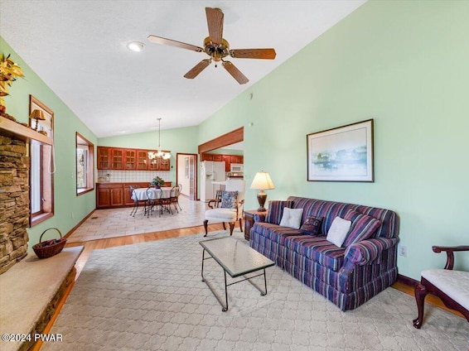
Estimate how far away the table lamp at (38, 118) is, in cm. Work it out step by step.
Edges: (33, 109), (39, 130)
Real span ≈ 23.9 cm
Span in pixels = sqrt((39 - 33)^2 + (130 - 109)^2) = 22 px
Focal length ≈ 220 px
Depth = focal length * real span / span in pixels = 220 * 23.9 / 22 = 239.0 cm
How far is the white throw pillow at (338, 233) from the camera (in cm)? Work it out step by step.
Edges: (344, 219), (333, 244)
Real span ≈ 32.0 cm
Span in pixels = sqrt((344 - 333)^2 + (244 - 219)^2) = 27 px
Depth = focal length * real span / span in pixels = 220 * 32.0 / 27 = 260.7 cm
